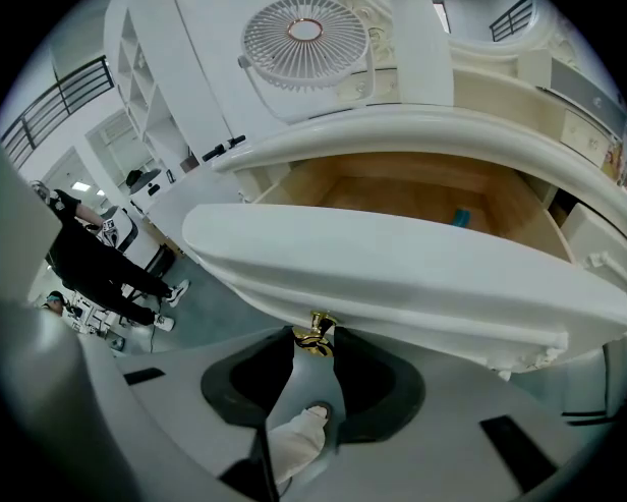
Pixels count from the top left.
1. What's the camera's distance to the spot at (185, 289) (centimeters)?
~117.5 cm
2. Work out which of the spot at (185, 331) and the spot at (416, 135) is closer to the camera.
The spot at (416, 135)
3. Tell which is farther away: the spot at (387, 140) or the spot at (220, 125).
The spot at (220, 125)
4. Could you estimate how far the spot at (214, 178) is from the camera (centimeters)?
~66.7 cm
